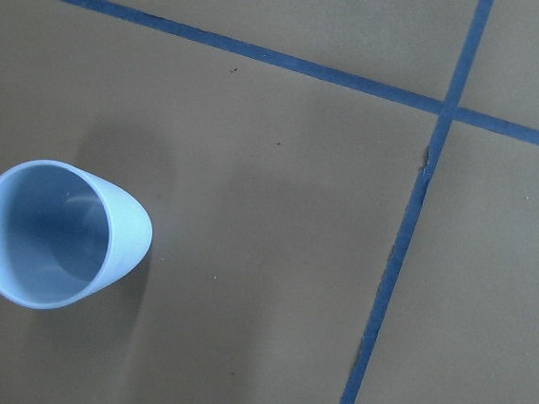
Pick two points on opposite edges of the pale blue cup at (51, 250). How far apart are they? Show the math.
Real size ≈ 7.9 cm
Edges: (24, 305), (90, 174)
Size in the image = sqrt((90 - 24)^2 + (305 - 174)^2) = 147 px
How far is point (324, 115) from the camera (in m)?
0.323
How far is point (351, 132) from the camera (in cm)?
32.2
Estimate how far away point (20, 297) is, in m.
0.238
